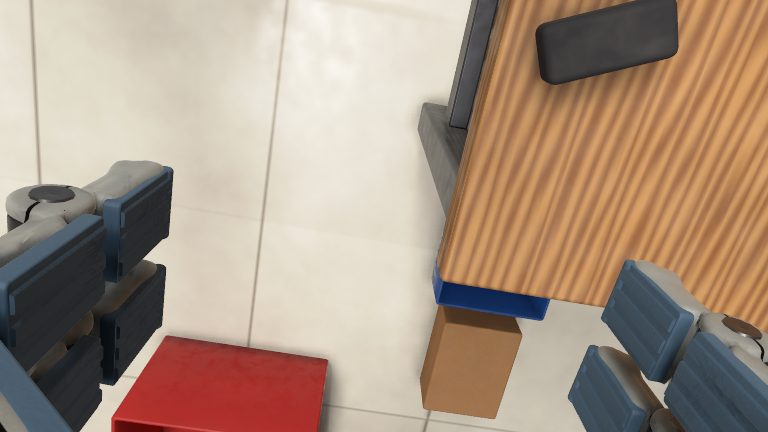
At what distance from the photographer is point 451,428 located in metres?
1.747

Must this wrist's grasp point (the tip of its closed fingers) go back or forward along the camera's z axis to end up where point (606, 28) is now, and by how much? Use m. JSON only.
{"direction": "forward", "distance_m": 0.360}

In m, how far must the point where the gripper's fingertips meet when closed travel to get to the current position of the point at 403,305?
1.453

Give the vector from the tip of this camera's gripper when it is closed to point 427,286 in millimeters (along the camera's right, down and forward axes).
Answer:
(126, 185, 1409)

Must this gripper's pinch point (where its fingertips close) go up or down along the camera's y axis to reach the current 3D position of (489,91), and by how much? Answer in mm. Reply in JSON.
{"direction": "up", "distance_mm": 154}

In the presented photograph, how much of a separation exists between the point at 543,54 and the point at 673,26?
12.2cm

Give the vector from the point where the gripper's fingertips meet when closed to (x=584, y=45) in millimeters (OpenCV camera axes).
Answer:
(192, -185, 366)

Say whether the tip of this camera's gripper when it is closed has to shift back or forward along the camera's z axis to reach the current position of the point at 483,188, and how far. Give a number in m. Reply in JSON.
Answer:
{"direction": "forward", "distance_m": 0.459}

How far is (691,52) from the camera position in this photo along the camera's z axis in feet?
1.820

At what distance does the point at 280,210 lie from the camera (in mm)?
1467

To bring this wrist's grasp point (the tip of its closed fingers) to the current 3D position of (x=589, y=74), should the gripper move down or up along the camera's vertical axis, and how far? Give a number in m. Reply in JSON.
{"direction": "up", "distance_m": 0.161}

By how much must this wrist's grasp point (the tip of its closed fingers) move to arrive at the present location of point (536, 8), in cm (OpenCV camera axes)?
(15.3, -23.1, 39.1)

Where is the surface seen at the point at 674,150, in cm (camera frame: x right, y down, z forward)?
(32.4, -7.3, 59.2)

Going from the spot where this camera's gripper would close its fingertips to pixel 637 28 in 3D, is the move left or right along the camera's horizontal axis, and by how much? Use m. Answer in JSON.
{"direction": "right", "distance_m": 0.241}

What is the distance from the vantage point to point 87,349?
0.108 m

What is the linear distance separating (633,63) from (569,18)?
7.8 centimetres

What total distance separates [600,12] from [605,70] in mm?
55

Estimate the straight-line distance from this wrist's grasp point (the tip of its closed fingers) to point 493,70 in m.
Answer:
0.466

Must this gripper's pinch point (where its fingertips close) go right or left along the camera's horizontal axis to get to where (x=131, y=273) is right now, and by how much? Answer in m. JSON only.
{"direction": "left", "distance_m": 0.065}

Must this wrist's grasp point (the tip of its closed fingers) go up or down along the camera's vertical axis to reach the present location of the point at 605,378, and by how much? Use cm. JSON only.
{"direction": "down", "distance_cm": 2.3}
